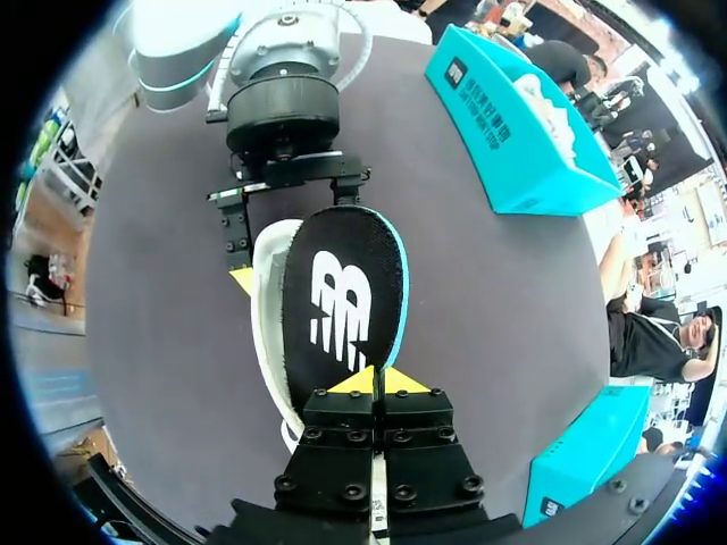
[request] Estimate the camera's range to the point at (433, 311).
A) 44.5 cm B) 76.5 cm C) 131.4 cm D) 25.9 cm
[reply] D)
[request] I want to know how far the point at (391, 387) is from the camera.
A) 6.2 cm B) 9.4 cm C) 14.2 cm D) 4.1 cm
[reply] B)
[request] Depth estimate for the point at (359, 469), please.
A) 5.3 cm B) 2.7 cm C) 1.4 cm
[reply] A)
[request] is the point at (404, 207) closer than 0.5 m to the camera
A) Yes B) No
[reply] A)
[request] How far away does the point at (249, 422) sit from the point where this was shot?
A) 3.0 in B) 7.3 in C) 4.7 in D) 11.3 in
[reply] B)
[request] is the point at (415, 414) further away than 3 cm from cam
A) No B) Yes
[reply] B)
